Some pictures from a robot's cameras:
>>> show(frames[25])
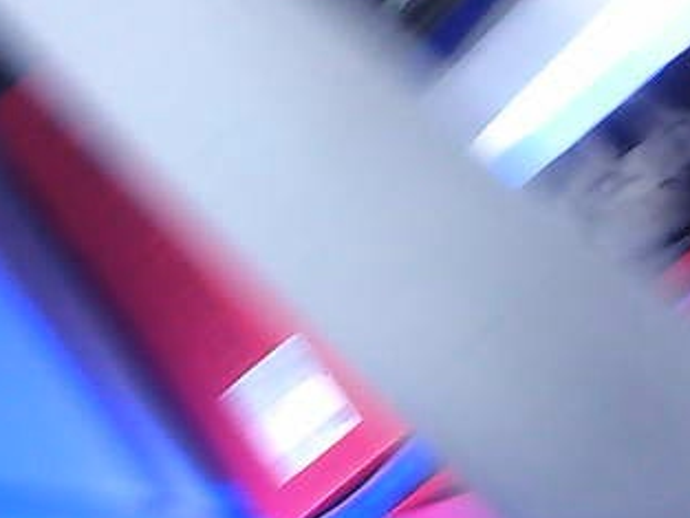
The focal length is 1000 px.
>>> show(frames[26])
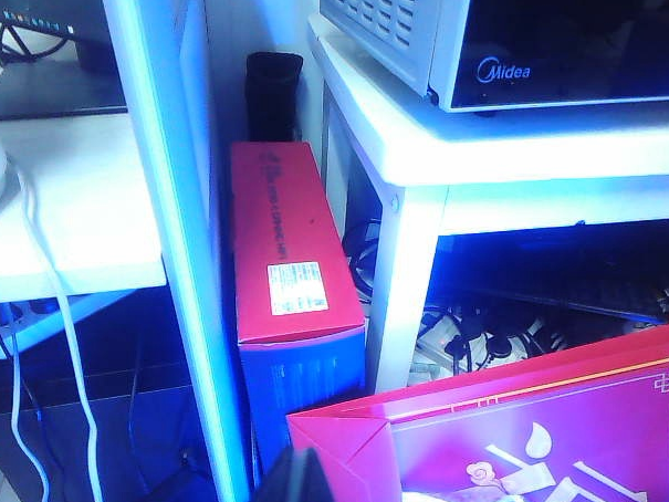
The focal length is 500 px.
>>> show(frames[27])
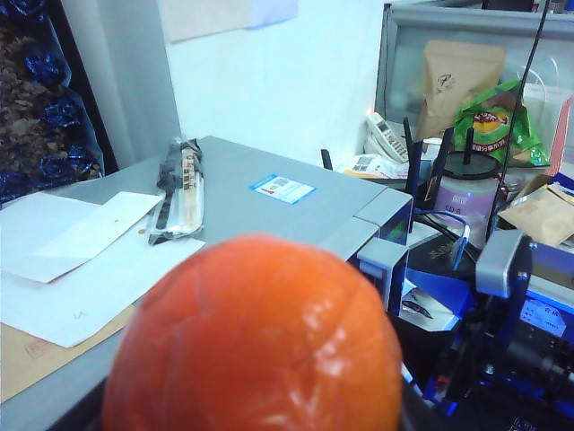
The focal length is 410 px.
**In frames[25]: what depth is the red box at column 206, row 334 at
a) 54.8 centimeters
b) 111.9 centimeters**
a) 54.8 centimeters

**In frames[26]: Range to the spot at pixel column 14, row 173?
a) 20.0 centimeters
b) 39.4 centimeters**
b) 39.4 centimeters

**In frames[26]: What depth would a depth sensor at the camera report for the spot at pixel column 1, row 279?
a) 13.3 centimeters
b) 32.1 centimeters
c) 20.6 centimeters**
b) 32.1 centimeters

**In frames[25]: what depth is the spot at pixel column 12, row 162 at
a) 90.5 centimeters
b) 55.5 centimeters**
b) 55.5 centimeters

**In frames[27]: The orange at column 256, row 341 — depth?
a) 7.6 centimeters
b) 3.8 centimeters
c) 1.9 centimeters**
a) 7.6 centimeters

